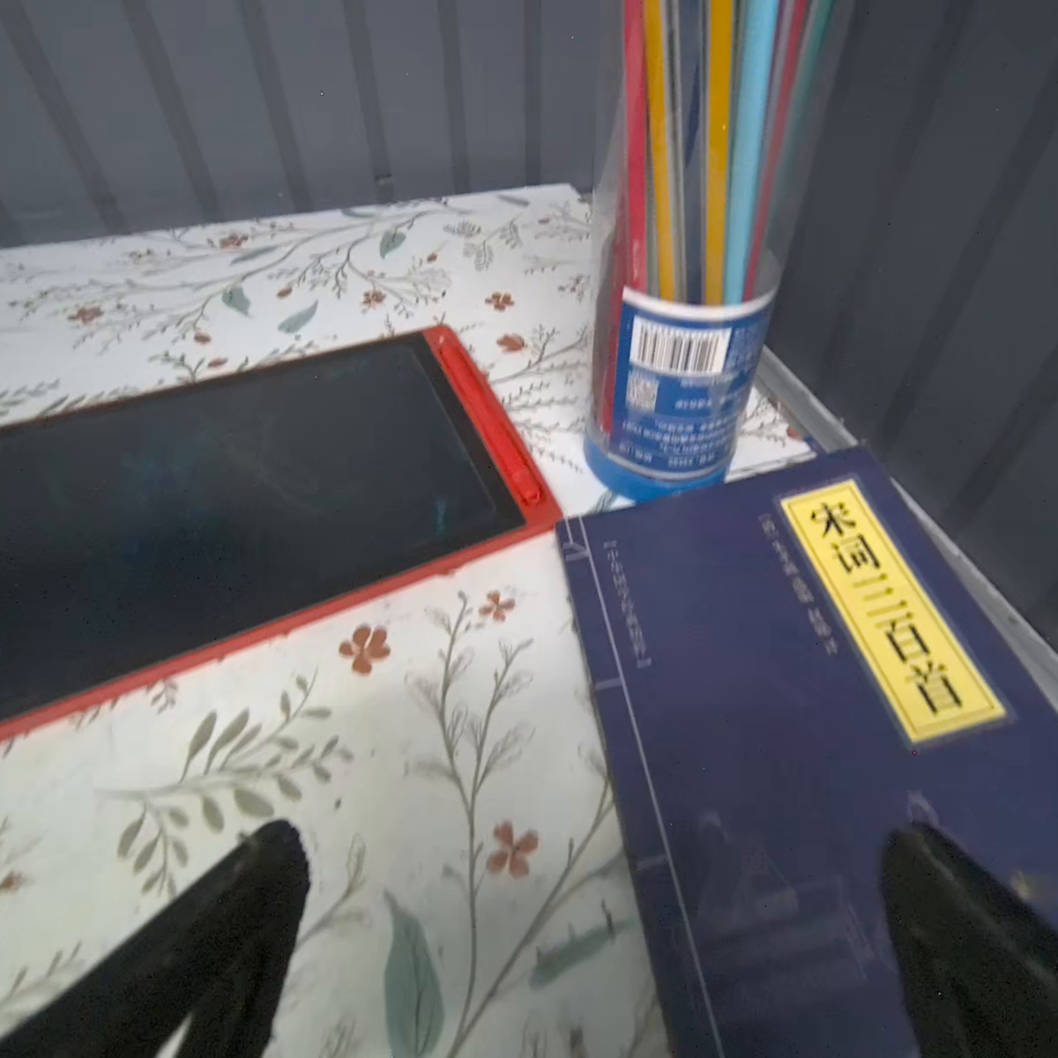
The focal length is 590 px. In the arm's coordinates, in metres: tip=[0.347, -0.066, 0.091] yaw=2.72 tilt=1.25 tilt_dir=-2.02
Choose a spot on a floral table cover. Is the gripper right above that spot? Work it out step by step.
Floral table cover: at (422, 732)
Going straight down, the gripper lands at: (583, 959)
Gap right in the image: about -0.051 m
Gap up in the image: about 0.052 m
Image right, in the arm's axes = (cos(yaw), sin(yaw)) = (cos(2.72), sin(2.72)) = (-0.912, 0.409)
Image up, in the arm's axes = (-sin(yaw), cos(yaw)) = (-0.409, -0.912)
Move = gap right * image right + gap up * image up = -0.051 * (-0.912, 0.409) + 0.052 * (-0.409, -0.912) = (0.025, -0.068) m
New position = tip + move = (0.347, -0.066) + (0.025, -0.068) = (0.372, -0.134) m
Length of the move = sqrt(0.025^2 + (-0.068)^2) = 0.072 m
Lined up (within 0.02 m)? 0.072 >= 0.02, so no
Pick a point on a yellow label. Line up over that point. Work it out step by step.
Yellow label: at (913, 644)
Going straight down, the gripper lands at: (583, 959)
Gap right in the image: about 0.103 m
Gap up in the image: about 0.077 m
Image right, in the arm's axes = (cos(yaw), sin(yaw)) = (cos(2.72), sin(2.72)) = (-0.912, 0.409)
Image up, in the arm's axes = (-sin(yaw), cos(yaw)) = (-0.409, -0.912)
Move = gap right * image right + gap up * image up = 0.103 * (-0.912, 0.409) + 0.077 * (-0.409, -0.912) = (-0.125, -0.028) m
New position = tip + move = (0.347, -0.066) + (-0.125, -0.028) = (0.222, -0.094) m
Length of the move = sqrt((-0.125)^2 + (-0.028)^2) = 0.128 m
Lined up before the move (within 0.02 m)? 0.128 >= 0.02, so no
